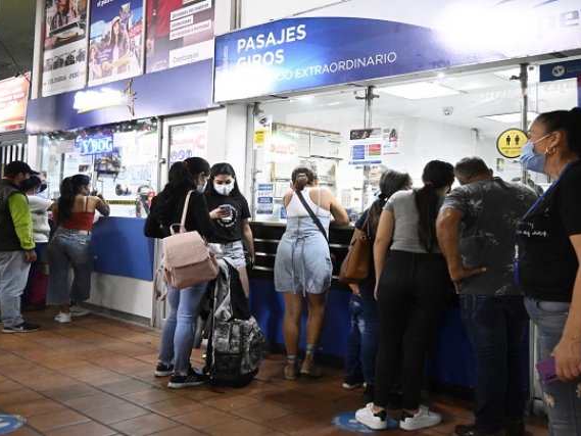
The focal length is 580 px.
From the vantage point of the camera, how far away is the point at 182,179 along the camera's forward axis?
3.86m

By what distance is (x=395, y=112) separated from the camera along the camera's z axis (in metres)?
4.86

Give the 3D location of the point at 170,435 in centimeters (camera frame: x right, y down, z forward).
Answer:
(-64, 115, 310)

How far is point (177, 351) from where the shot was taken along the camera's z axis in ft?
12.8

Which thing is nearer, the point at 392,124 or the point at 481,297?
the point at 481,297

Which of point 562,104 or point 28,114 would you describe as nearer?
point 562,104

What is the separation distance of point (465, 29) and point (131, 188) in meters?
4.19

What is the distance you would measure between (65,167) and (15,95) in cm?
204

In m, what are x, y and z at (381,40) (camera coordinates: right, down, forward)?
(0.64, -1.25, 4.05)

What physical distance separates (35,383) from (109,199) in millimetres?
3129

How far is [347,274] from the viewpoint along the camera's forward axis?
355 centimetres

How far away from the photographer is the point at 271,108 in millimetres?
5235

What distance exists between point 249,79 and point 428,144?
171 centimetres

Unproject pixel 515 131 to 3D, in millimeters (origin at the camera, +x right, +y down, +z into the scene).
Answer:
(1391, -538, 3513)

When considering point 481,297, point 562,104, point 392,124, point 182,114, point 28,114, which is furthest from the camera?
point 28,114

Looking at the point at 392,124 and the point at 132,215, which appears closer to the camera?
the point at 392,124

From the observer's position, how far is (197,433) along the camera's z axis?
3133 millimetres

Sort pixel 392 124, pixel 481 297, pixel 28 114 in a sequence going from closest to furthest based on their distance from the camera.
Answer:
pixel 481 297 < pixel 392 124 < pixel 28 114

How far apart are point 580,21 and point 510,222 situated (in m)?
1.20

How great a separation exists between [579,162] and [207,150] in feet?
13.1

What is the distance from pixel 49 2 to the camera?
7855 mm

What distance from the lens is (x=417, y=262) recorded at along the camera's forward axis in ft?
10.1

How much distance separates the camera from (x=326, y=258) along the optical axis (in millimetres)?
4067
